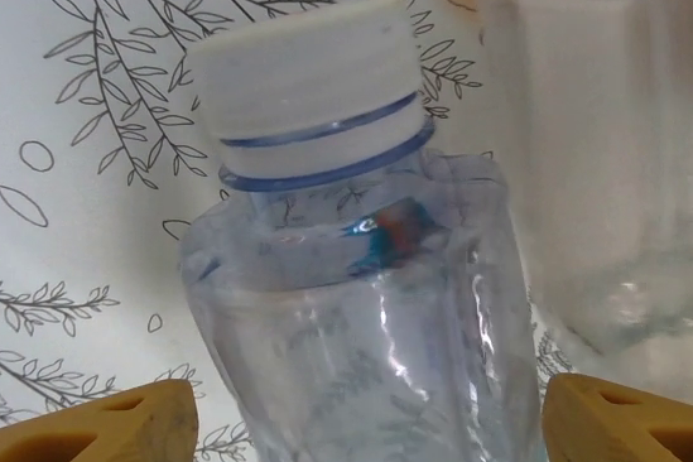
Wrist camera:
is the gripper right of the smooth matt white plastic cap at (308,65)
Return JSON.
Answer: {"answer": true}
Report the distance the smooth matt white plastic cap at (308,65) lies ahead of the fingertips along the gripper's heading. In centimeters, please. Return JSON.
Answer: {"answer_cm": 2.7}
